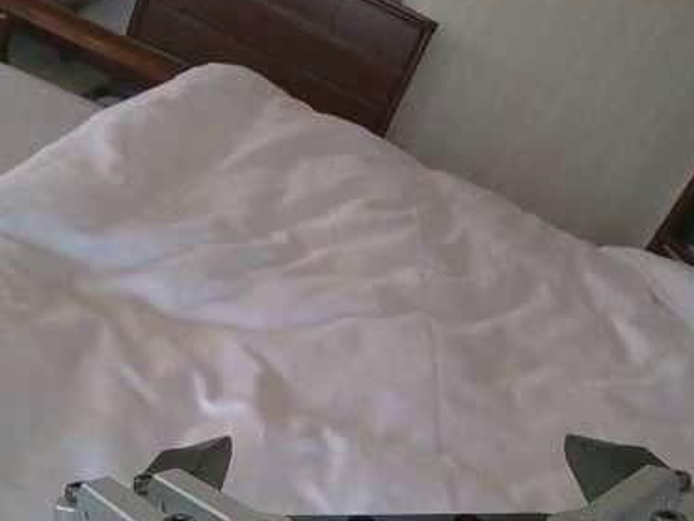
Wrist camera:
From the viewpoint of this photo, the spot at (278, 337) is 26.9 in away.
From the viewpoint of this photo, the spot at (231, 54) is 119.0 in away.
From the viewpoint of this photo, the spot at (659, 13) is 133.1 in away.
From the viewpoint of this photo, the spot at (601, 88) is 137.9 in away.
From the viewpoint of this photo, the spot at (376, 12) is 116.4 in away.
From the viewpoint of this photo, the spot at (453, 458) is 24.2 in away.
